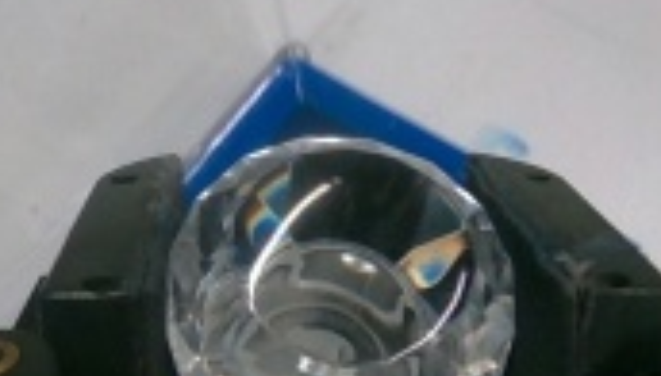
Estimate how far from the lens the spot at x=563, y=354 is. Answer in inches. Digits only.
3.1

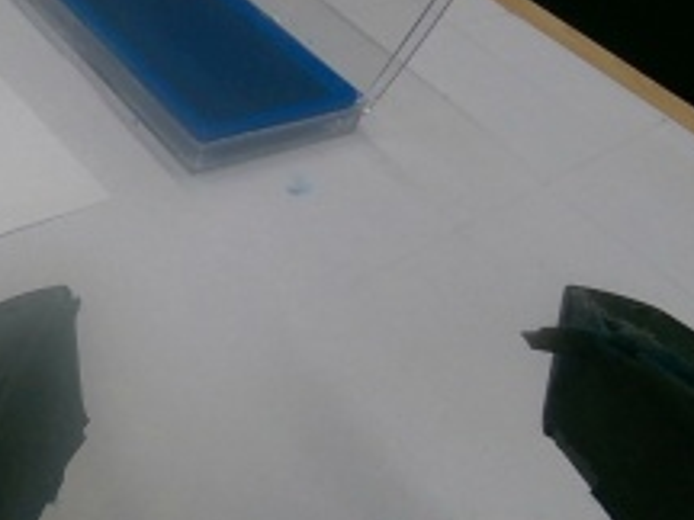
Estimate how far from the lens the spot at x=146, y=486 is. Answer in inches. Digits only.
6.3

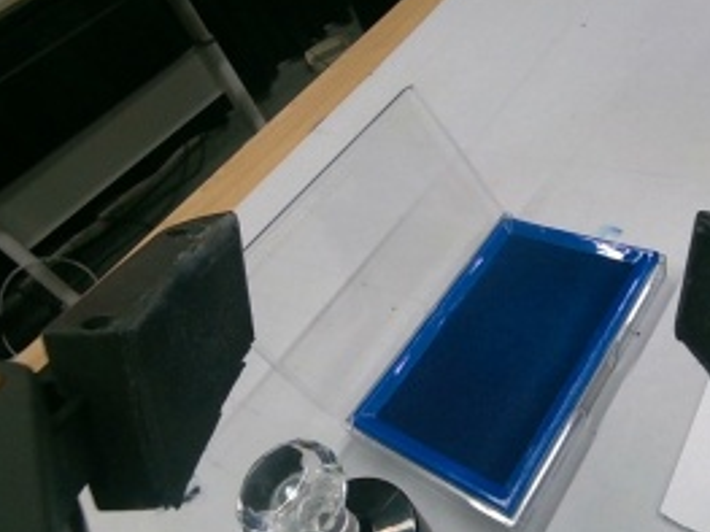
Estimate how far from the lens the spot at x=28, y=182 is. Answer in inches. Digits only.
62.4

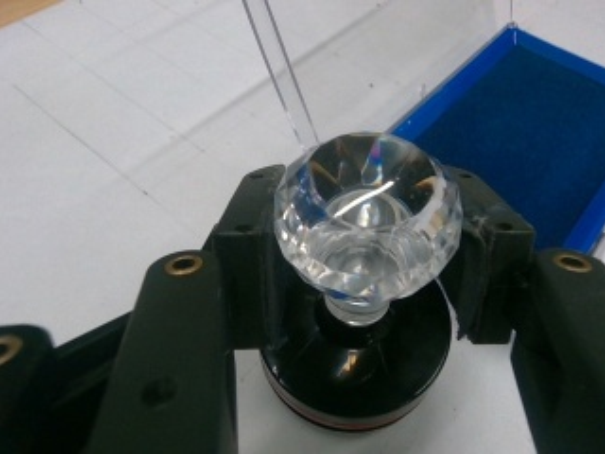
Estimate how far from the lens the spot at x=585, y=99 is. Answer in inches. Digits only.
6.6

